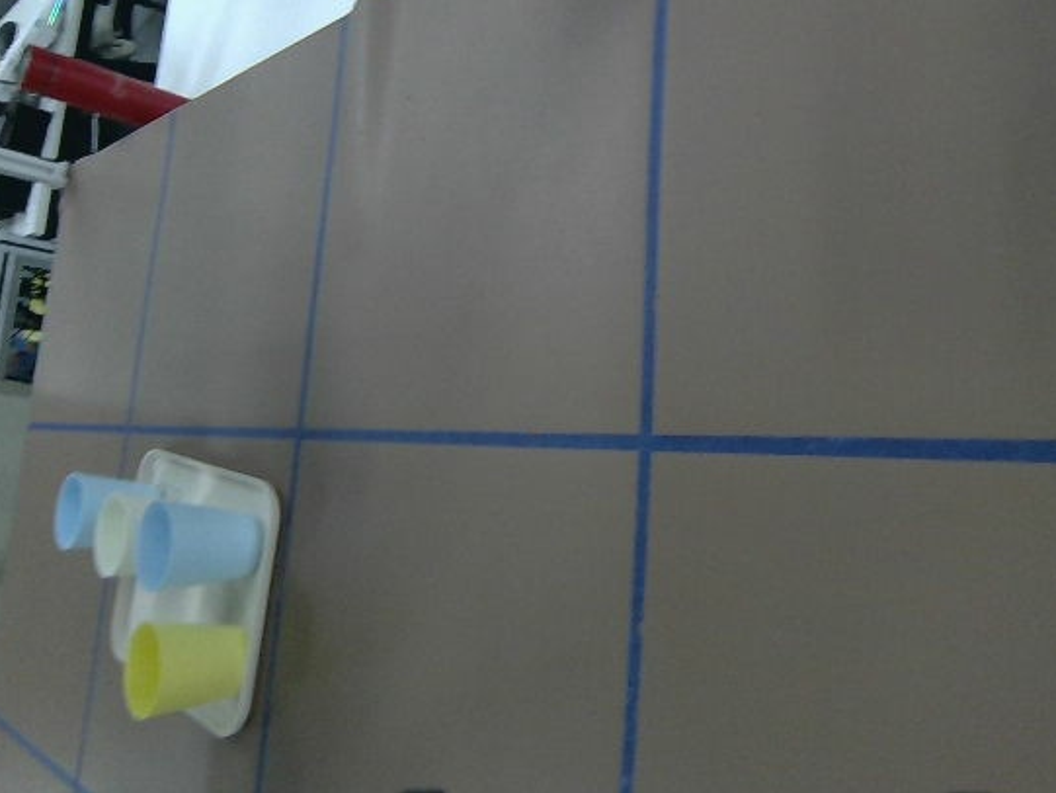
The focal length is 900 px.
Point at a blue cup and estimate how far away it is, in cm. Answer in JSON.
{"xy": [190, 543], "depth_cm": 73.5}
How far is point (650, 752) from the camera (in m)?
0.482
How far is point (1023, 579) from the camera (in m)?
0.371
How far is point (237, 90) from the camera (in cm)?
100.4
